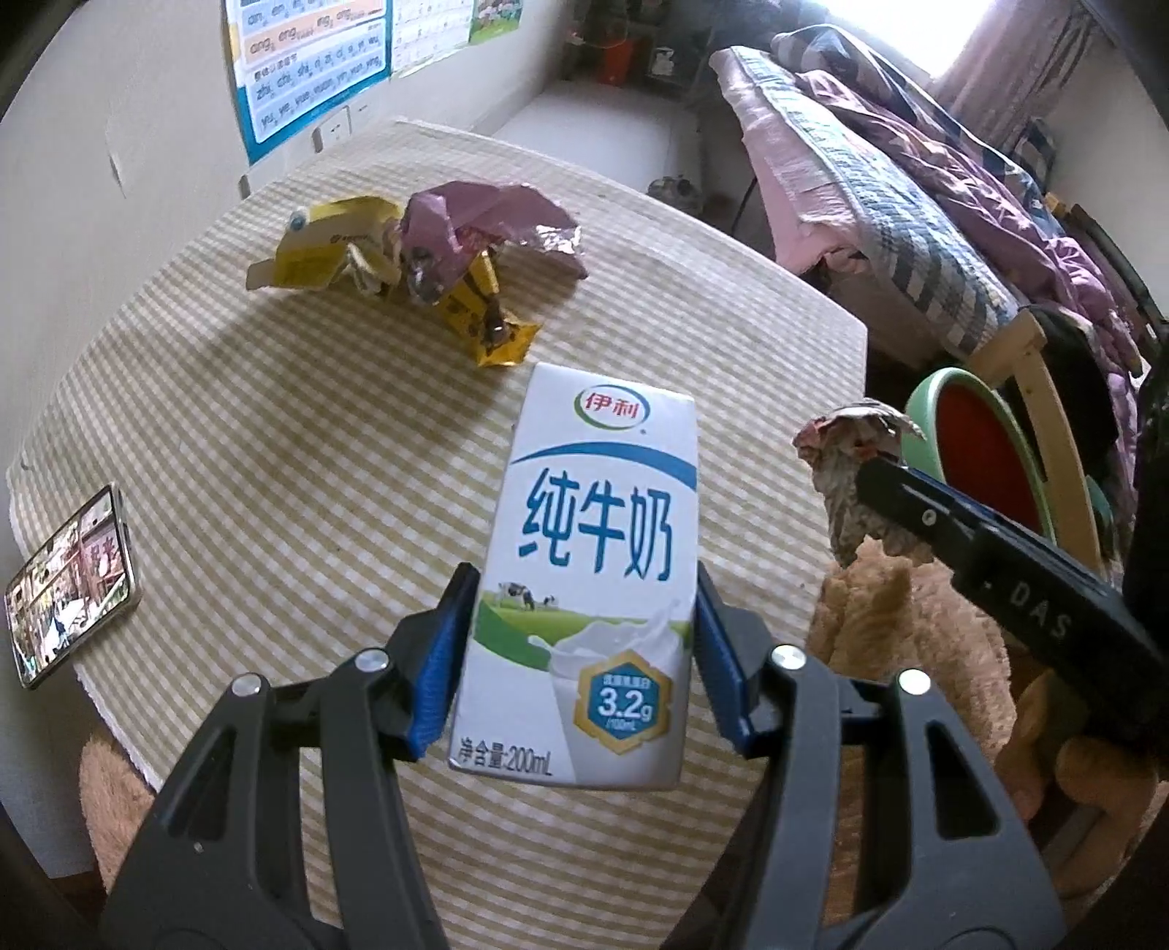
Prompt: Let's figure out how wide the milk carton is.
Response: about 2.0 inches

